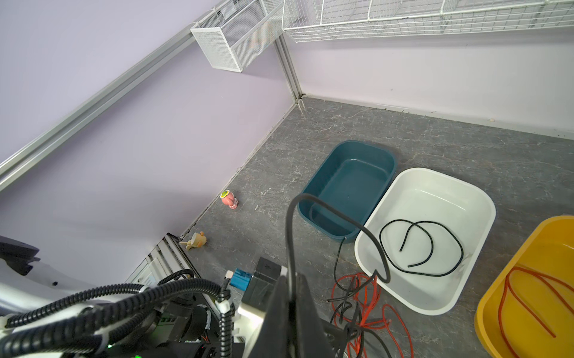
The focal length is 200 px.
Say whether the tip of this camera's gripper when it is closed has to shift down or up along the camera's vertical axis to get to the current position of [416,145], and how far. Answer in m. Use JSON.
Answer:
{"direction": "up", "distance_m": 0.118}

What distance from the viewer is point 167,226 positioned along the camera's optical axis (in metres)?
0.665

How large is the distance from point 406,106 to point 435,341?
0.565 m

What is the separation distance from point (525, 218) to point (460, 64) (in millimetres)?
343

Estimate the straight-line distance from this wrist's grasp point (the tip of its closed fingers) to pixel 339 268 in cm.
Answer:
39.0

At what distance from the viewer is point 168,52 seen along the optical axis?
512 mm

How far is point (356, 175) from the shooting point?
549 mm

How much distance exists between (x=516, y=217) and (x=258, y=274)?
19.54 inches

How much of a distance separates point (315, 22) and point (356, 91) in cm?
24.8

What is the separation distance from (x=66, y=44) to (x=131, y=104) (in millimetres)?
139

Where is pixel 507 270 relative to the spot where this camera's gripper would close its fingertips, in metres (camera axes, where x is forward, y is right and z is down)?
(0.200, 0.320, 0.085)

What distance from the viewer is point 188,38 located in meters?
0.532

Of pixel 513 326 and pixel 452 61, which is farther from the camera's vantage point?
pixel 452 61

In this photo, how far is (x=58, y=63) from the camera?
0.405 m

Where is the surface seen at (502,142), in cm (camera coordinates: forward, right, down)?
(46.5, 49.1, -6.5)

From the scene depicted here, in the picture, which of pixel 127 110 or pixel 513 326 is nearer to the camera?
pixel 513 326

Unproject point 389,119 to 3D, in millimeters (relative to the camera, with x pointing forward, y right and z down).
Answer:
(625, 307, -153)

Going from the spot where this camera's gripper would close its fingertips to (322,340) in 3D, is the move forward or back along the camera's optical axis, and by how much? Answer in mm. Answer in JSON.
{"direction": "back", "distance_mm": 38}

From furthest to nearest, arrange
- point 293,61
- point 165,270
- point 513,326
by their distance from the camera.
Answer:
point 293,61
point 165,270
point 513,326

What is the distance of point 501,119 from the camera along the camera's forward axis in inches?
19.77

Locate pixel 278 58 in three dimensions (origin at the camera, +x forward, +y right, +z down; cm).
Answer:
(78.9, -4.6, -41.9)

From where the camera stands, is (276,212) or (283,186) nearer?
(276,212)

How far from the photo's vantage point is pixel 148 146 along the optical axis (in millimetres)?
555

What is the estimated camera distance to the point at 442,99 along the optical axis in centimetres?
56.1

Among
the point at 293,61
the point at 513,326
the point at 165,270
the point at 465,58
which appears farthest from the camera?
the point at 293,61

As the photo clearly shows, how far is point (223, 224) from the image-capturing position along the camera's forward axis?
0.627 m

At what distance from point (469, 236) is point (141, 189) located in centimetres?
79.3
